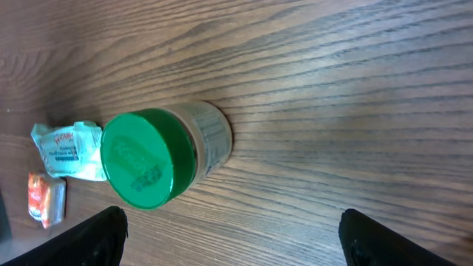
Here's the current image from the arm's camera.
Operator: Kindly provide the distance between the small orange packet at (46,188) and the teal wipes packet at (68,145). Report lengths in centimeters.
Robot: Around 10.0 centimeters, point to point.
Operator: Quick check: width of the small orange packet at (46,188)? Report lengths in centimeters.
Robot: I'd estimate 5.2 centimeters.
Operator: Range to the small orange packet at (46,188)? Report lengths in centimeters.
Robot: Close to 33.2 centimeters.
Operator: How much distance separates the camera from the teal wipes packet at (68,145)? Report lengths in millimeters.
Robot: I'd estimate 285 millimeters.
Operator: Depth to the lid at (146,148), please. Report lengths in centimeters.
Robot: I'd estimate 14.7 centimeters.
